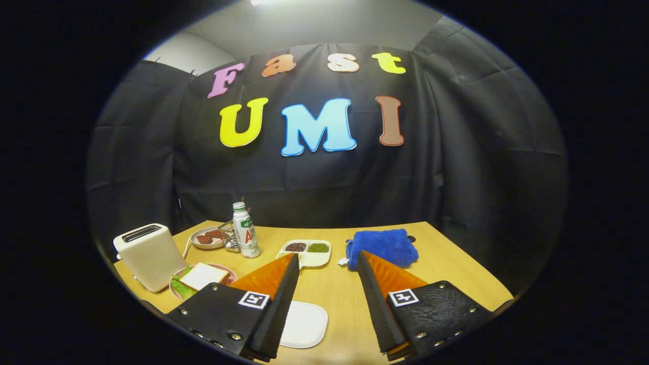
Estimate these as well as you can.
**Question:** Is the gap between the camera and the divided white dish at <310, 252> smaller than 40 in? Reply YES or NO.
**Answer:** YES

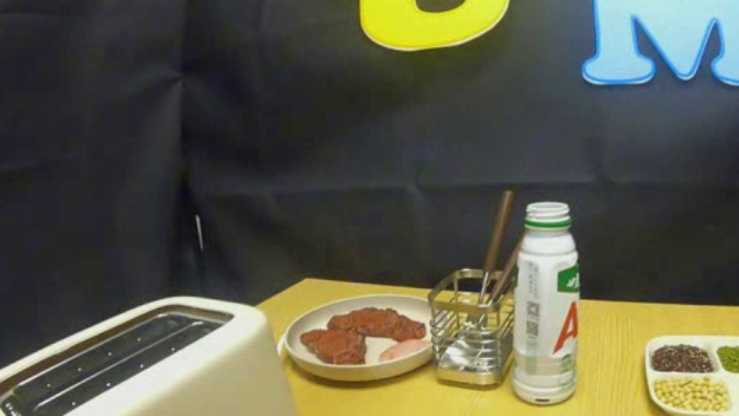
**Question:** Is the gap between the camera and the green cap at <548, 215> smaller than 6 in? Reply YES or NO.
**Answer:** NO

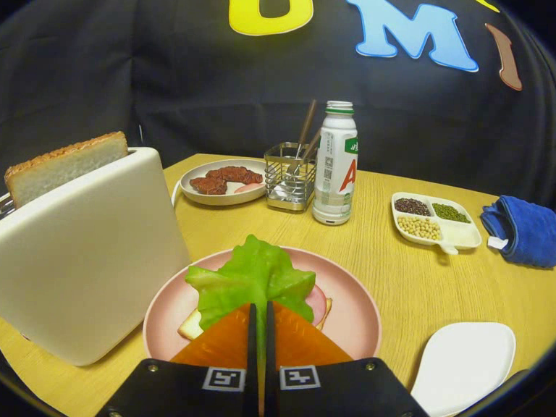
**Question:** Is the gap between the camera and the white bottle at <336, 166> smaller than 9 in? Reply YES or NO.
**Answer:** NO

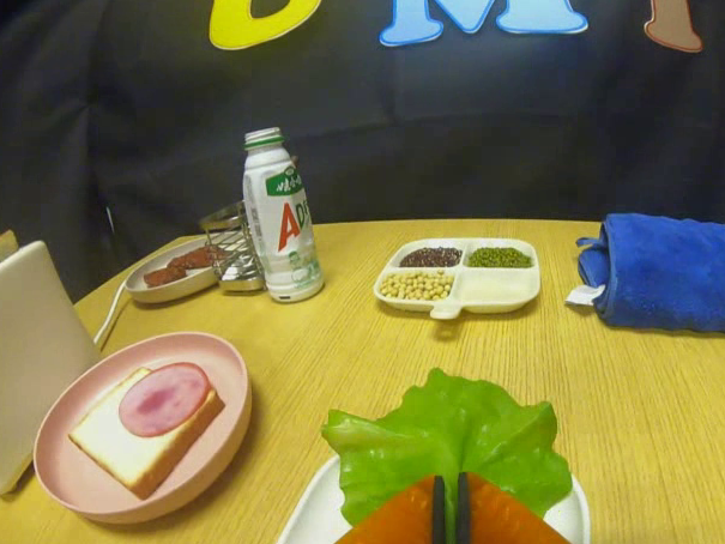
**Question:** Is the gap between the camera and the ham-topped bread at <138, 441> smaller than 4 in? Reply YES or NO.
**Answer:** NO

